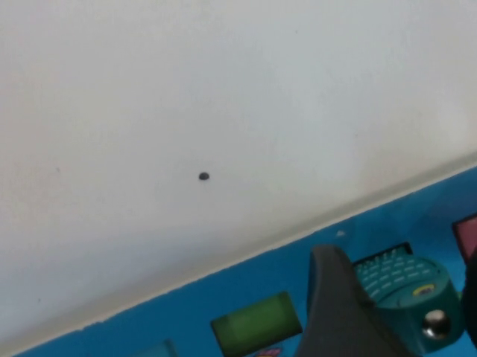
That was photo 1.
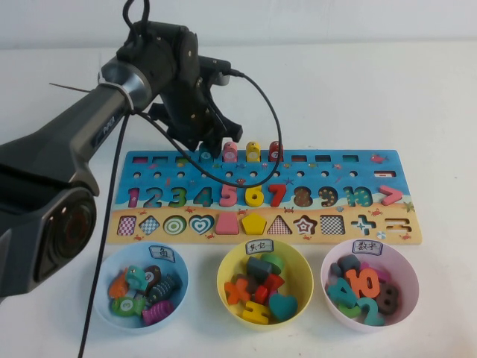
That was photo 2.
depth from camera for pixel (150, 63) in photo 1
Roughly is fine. 6in
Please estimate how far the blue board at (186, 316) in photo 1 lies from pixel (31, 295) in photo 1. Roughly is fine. 2in
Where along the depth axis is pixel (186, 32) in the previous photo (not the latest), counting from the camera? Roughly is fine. 6in
